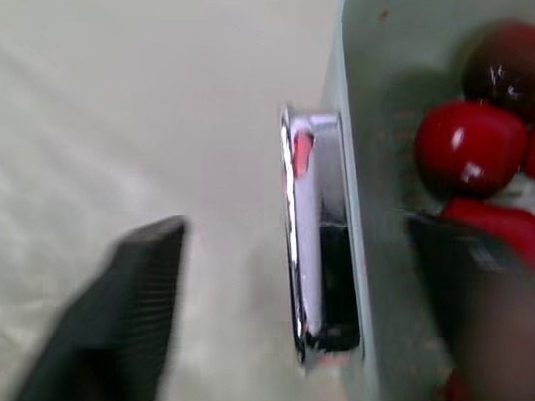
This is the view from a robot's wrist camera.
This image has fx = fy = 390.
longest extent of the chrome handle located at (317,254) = 4.9 cm
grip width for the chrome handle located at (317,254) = 1.2 cm
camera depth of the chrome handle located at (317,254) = 7.6 cm
